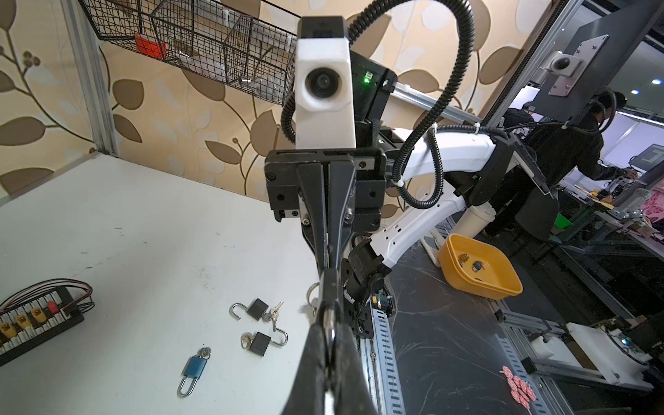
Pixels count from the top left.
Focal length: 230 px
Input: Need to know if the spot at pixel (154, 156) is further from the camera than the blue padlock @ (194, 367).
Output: yep
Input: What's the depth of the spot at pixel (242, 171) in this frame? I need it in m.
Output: I'd estimate 0.757 m.
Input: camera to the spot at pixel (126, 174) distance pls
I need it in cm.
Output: About 62.5 cm.
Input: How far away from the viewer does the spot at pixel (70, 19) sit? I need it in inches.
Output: Roughly 20.5 in from the viewpoint.
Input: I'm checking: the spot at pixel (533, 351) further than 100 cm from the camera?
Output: nope
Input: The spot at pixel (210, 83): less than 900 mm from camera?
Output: yep
